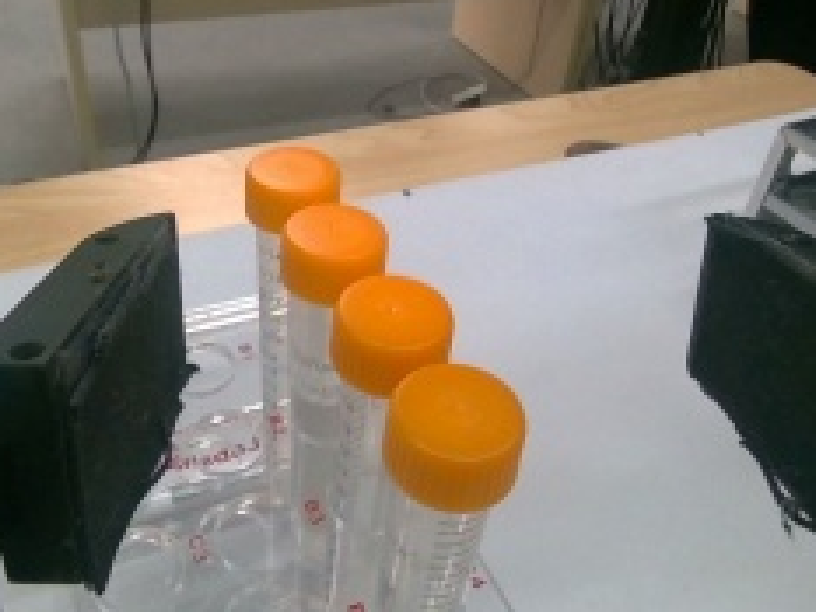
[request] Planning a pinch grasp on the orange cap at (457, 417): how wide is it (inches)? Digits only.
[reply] 0.8
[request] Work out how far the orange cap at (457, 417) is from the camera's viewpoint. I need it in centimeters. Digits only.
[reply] 11.3
